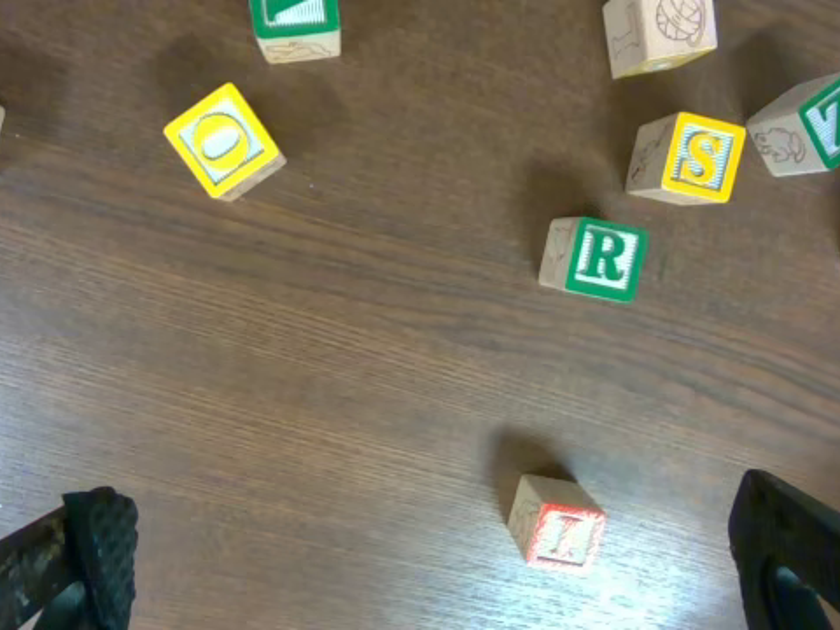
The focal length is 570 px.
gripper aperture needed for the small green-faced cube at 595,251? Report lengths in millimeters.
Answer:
39 mm
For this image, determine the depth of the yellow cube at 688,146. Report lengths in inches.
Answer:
8.9 in
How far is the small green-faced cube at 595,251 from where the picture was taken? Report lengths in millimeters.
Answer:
226 mm
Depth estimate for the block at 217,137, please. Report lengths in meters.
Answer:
0.204 m
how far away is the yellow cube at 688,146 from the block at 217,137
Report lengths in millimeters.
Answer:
181 mm
